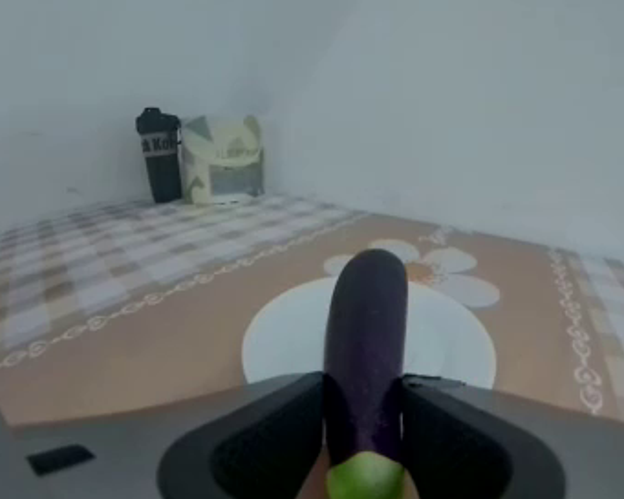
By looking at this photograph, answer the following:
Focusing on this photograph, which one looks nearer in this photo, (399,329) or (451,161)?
(399,329)

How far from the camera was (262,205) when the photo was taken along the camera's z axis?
0.565 metres

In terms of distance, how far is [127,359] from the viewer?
0.543 feet

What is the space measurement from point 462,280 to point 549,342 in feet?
0.351

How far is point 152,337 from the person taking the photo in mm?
188

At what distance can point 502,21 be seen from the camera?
271 mm

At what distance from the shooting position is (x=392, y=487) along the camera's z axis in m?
0.084

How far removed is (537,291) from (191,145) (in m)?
0.640

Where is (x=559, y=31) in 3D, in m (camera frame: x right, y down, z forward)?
(0.331, -0.310, 0.225)

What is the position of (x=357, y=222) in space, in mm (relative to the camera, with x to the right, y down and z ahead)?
(74, -45, 443)

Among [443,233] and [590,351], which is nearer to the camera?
[590,351]

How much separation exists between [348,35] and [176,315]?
0.535 meters

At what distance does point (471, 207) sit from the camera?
0.390 metres

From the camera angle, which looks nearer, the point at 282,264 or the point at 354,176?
the point at 282,264

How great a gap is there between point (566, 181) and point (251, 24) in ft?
2.525

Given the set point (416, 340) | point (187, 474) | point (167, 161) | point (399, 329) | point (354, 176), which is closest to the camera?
point (187, 474)

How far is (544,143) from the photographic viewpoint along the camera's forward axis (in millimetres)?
291

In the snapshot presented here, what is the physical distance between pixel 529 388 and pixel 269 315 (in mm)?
170

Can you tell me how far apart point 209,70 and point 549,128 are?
2.815ft

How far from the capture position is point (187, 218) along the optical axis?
485 millimetres

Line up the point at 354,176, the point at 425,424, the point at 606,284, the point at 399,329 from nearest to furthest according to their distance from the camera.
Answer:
the point at 425,424 → the point at 399,329 → the point at 606,284 → the point at 354,176

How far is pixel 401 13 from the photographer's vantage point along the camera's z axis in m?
0.365

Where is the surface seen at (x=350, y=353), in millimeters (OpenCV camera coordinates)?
(15, 43, 109)
